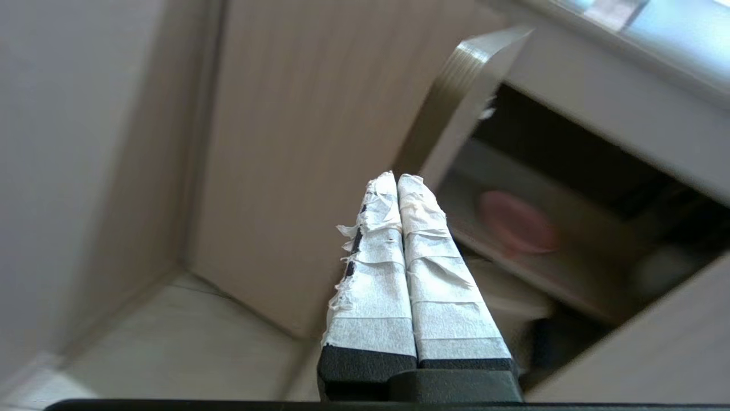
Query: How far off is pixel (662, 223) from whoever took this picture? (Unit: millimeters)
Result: 885 mm or so.
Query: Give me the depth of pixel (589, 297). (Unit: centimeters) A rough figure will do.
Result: Somewhere near 77 cm.
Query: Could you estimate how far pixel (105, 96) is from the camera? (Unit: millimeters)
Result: 502 mm.
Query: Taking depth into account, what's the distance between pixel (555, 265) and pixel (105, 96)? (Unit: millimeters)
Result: About 876 mm apart.
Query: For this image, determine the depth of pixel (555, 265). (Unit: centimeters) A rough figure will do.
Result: It's about 81 cm away.
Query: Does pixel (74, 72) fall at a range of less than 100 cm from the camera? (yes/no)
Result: yes
